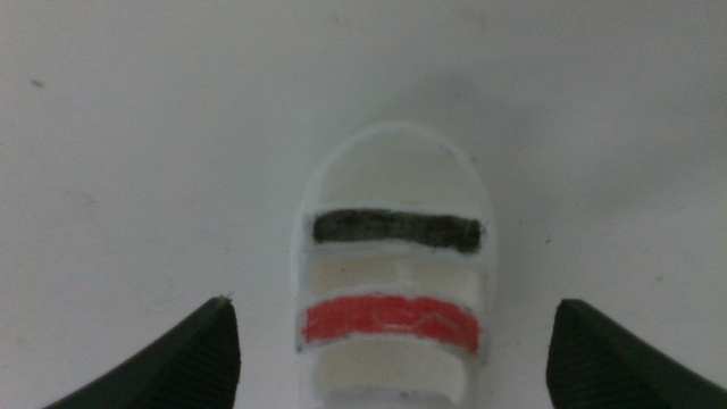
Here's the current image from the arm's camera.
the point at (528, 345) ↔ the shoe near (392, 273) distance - 2.0 inches
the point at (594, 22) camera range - 5.8 inches
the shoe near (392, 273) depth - 5.0 inches
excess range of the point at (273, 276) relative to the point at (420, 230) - 0.9 inches
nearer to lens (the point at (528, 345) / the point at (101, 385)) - the point at (101, 385)
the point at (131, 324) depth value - 6.0 inches
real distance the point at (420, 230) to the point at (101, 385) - 3.0 inches
